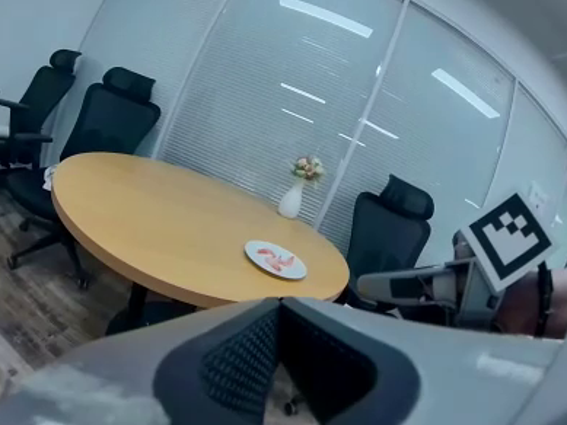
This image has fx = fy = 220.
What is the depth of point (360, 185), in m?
1.221
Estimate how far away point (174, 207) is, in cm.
55.5
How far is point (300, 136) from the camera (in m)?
1.219
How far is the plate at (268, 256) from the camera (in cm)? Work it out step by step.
Physical size ≈ 15.3 cm
Edges: (245, 245), (305, 275)
Size in the image = √((305 − 245)² + (275 − 245)²) = 67 px
Depth = focal length × physical size / size in the image = 220 × 15.3 / 67 = 50.2 cm
